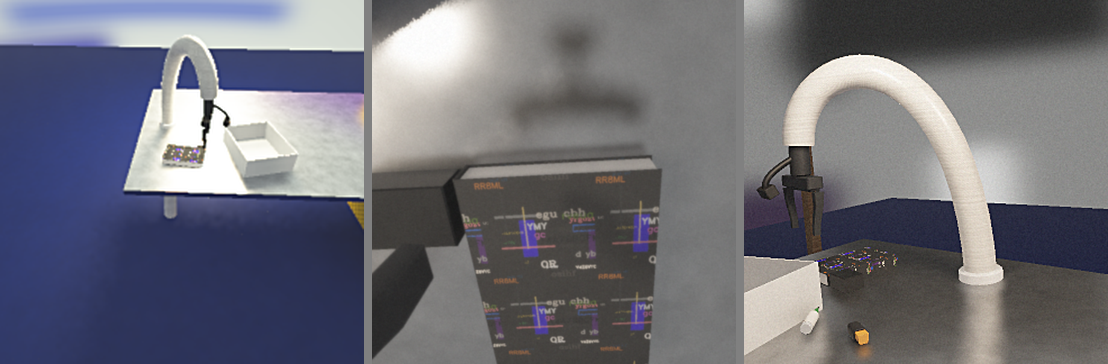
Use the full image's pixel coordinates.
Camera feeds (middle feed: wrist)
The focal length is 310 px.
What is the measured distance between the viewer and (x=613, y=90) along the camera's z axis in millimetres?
188

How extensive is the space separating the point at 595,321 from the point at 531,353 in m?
0.062

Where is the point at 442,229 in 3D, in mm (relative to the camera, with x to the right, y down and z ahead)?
(-70, 30, 198)

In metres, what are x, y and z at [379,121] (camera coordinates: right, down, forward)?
(-0.111, -0.038, 0.204)

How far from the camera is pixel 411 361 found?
29.6 cm

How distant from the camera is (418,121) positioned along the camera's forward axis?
203 mm

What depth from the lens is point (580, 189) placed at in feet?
0.612

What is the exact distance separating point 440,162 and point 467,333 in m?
0.161

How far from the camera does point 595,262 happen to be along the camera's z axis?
0.208 meters

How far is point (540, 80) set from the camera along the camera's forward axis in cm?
18.8

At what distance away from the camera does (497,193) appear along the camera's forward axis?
7.52 inches

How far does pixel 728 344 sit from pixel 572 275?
17.6 cm

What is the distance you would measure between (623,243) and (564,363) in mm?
124

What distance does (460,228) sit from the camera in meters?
0.209
